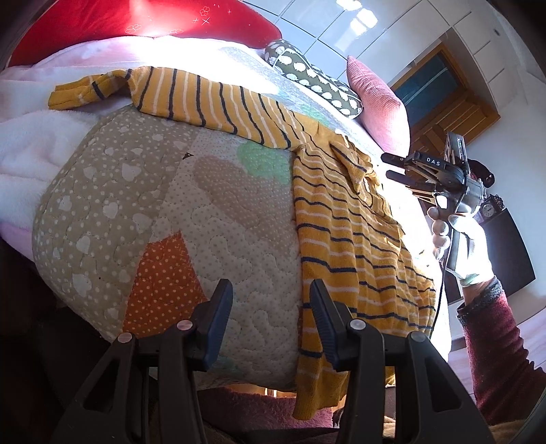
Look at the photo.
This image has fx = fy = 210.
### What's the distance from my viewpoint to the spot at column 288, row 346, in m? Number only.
0.154

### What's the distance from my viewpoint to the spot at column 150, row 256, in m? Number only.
0.122

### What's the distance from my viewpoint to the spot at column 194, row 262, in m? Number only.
0.136

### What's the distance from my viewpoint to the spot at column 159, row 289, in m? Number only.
0.118

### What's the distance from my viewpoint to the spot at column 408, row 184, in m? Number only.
0.310

